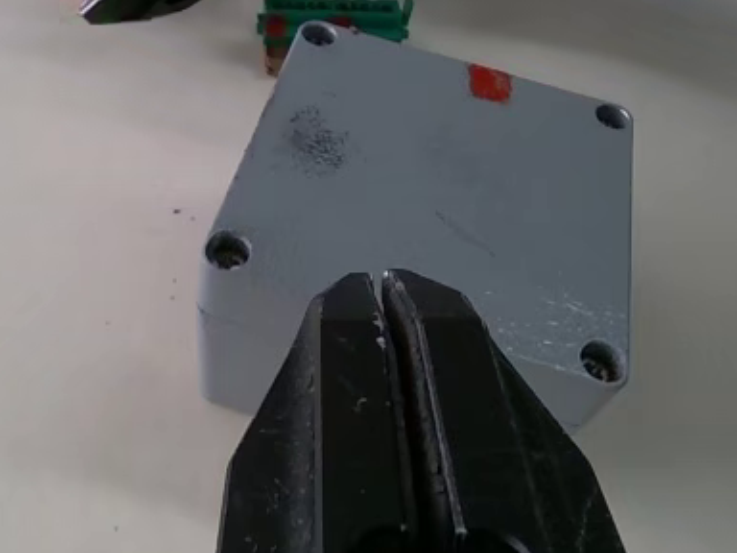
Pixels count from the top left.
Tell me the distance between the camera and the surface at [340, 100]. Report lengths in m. 0.161 m
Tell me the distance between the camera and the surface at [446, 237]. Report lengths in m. 0.146 m
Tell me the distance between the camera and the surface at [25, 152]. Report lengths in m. 0.204 m
